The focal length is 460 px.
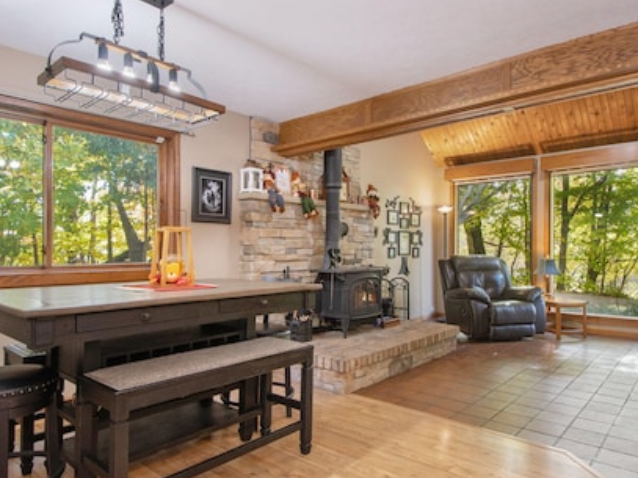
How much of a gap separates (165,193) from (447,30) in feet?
8.15

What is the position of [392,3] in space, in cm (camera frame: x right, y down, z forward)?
(39, -123, 238)

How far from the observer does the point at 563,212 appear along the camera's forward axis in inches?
243

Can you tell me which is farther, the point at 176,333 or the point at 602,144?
the point at 602,144

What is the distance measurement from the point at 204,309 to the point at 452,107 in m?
2.21

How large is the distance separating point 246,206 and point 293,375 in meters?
1.59

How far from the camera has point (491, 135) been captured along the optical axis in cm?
644

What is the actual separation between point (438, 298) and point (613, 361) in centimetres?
285

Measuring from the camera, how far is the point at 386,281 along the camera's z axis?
602cm

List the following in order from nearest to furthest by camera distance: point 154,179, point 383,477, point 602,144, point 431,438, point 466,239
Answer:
point 383,477, point 431,438, point 154,179, point 602,144, point 466,239

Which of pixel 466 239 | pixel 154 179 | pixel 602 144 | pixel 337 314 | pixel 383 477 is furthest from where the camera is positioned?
pixel 466 239

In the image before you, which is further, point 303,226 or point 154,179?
point 303,226

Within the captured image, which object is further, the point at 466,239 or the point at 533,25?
the point at 466,239

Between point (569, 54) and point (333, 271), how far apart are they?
2.69 meters

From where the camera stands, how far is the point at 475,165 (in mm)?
6926

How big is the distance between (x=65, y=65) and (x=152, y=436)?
1726 millimetres

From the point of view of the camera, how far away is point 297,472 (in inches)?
90.6

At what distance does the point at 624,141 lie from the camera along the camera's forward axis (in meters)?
5.65

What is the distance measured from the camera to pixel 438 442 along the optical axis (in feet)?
8.60

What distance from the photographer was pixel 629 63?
2470 mm

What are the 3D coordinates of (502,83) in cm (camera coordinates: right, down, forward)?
(121, -102, 296)

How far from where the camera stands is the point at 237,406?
9.68 ft

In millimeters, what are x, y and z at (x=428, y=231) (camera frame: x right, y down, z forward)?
(1705, -119, 6996)
